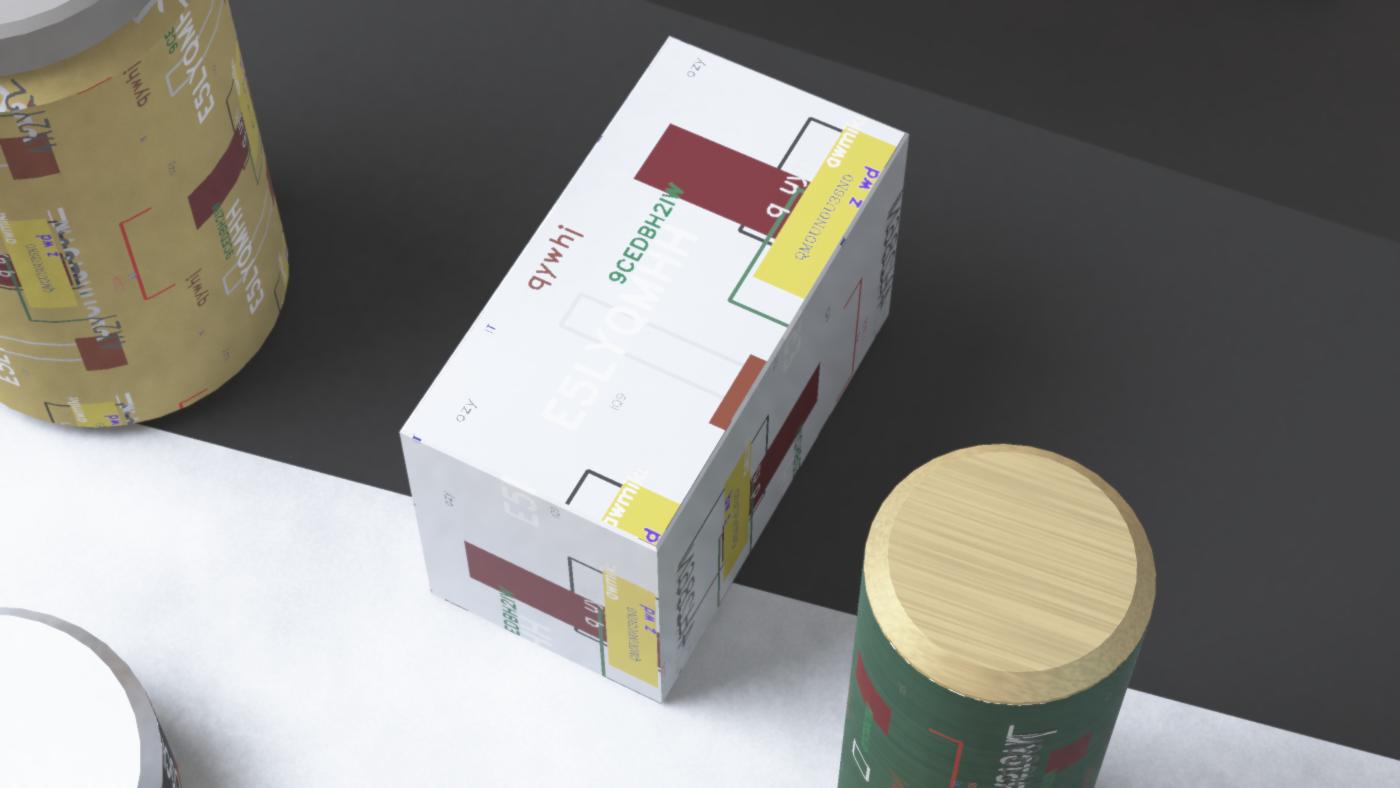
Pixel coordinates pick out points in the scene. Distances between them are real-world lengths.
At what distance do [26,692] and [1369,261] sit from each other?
0.350m

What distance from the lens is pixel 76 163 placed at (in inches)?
21.29

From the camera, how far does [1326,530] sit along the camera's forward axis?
619mm

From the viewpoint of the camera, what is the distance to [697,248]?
56.9 centimetres

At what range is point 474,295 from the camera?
2.150 feet

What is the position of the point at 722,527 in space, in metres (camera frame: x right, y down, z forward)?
(0.005, 0.030, 0.576)

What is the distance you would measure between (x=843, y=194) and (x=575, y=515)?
0.329 feet

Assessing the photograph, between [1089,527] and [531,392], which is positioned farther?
[531,392]

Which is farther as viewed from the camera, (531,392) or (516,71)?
(516,71)

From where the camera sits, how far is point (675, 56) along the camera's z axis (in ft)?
1.960

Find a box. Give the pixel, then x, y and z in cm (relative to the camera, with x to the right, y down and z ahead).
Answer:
[657,366], at (-0.9, -0.6, 55.3)

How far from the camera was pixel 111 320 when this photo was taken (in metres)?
0.590

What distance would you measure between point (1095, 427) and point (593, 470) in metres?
0.154

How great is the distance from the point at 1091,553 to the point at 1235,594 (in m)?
0.158

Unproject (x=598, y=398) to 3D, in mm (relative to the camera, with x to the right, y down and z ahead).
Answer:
(-22, 1, 549)

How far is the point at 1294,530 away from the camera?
61.9cm

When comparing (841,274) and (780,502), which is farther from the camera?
(780,502)

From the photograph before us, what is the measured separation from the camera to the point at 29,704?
1.825 ft
